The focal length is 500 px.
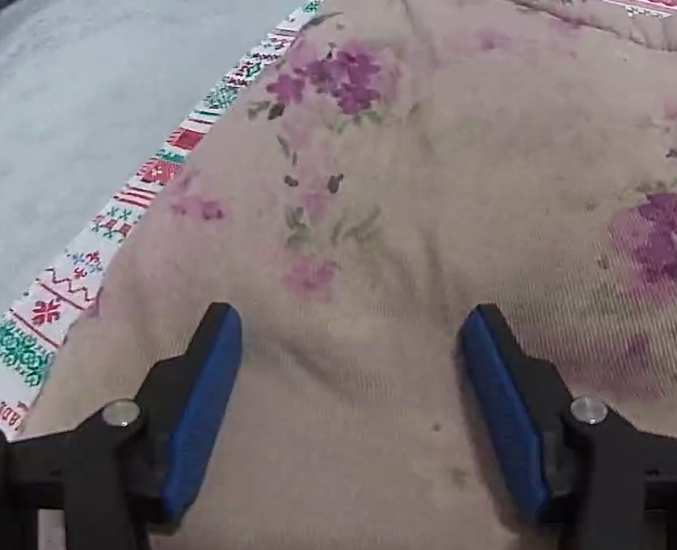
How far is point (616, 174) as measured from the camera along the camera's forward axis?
114 mm

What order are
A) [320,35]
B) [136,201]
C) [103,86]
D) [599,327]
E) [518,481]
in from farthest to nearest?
[103,86] > [136,201] > [320,35] > [599,327] > [518,481]

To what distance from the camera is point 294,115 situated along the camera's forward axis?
0.136 metres

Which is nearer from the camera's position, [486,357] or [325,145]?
[486,357]

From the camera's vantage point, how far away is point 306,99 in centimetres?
14.0

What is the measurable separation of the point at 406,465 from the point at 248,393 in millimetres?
33

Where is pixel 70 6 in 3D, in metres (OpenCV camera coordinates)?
(-0.268, -0.251, 0.382)

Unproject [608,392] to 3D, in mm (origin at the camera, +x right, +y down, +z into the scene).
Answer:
(56, 27, 91)

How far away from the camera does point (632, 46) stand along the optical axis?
0.489ft

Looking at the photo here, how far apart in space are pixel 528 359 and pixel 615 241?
4.1 cm

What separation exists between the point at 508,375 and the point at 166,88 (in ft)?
0.883

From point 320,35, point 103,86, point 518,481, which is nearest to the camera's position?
point 518,481

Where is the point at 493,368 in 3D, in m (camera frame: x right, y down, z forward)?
(0.028, 0.018, 0.087)

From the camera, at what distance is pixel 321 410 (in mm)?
93

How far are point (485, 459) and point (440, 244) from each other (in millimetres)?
49

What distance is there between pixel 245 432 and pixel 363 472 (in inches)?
0.92

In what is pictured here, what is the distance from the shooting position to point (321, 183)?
12.2 cm

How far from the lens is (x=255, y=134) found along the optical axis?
131mm

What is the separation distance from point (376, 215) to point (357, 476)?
2.36 inches

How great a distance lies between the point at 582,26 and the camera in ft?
0.526

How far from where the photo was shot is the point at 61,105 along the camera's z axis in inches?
11.09

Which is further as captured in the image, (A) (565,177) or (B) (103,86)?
(B) (103,86)
